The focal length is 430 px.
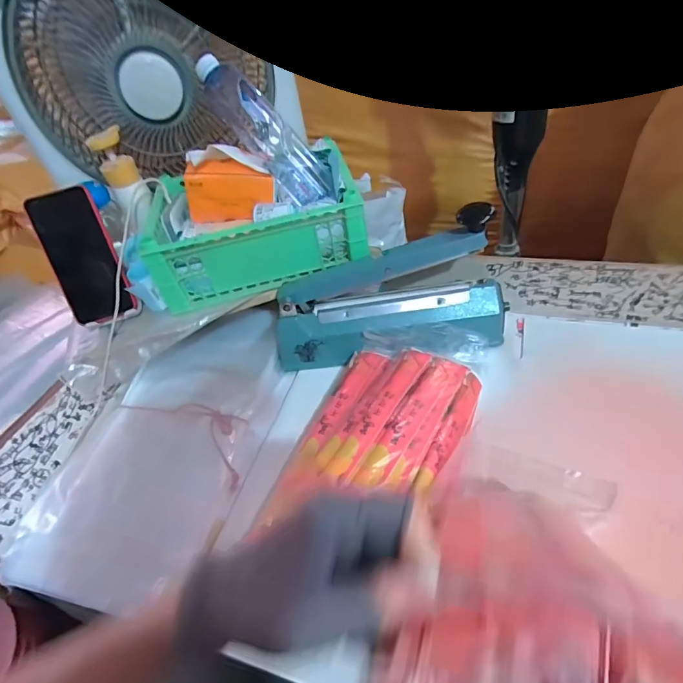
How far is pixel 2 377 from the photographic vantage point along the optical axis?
0.837 metres

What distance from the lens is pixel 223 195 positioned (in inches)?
23.18

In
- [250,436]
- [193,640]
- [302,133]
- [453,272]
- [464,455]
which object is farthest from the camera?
[302,133]

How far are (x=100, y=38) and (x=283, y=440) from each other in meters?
0.569

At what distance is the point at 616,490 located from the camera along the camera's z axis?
0.431 metres

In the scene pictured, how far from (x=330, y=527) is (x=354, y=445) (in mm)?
260

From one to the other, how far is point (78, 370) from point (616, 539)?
2.075 feet

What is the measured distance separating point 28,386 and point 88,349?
404 millimetres

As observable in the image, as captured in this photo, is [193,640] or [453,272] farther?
[453,272]

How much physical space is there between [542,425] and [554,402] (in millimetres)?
40

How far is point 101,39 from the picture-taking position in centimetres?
55.8

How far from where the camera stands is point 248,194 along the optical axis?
1.954 ft

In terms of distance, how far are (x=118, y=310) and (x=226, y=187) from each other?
0.217 m

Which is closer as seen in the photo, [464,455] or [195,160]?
[464,455]

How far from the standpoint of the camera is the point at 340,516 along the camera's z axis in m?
0.199

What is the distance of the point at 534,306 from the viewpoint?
620 mm

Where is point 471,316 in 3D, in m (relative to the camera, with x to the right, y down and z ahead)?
(0.169, -0.032, 0.560)

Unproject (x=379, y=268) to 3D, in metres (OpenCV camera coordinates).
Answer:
(0.047, -0.092, 0.542)

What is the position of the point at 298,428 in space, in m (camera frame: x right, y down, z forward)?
(-0.056, 0.112, 0.559)

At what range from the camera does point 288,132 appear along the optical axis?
57.3 centimetres

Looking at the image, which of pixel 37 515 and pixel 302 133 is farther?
pixel 302 133

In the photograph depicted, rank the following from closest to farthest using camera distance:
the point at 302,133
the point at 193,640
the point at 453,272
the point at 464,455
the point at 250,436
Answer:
1. the point at 193,640
2. the point at 464,455
3. the point at 250,436
4. the point at 453,272
5. the point at 302,133

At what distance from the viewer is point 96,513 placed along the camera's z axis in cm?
49.8
